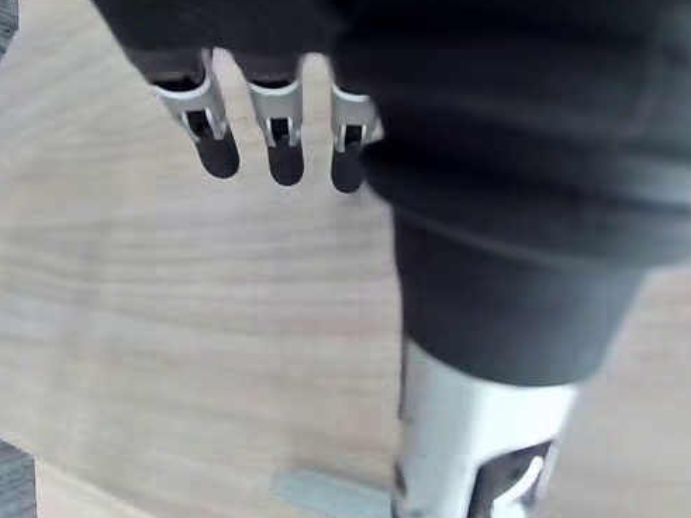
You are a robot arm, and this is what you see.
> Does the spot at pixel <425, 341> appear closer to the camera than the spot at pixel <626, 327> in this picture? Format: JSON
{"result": true}
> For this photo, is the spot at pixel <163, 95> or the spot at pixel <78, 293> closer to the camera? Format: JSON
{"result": "spot at pixel <163, 95>"}
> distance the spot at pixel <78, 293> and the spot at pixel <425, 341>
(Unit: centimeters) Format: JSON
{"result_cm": 33.4}
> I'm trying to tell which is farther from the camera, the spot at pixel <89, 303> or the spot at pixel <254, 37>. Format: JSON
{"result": "spot at pixel <89, 303>"}
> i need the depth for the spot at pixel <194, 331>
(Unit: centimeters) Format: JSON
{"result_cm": 25.0}
